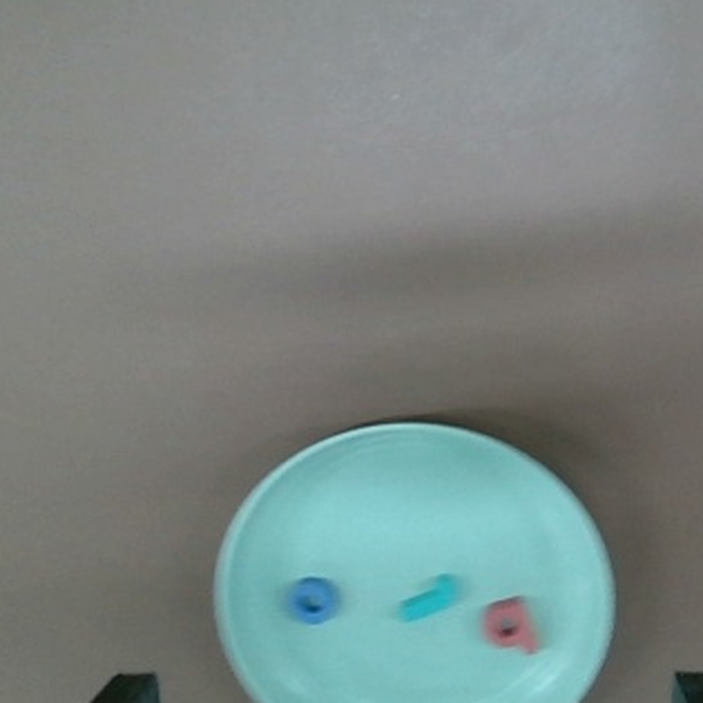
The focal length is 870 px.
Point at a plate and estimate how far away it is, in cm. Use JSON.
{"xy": [413, 590], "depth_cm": 45.5}
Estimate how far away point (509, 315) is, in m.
0.423
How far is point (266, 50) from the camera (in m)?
0.395
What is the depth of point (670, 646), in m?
0.465
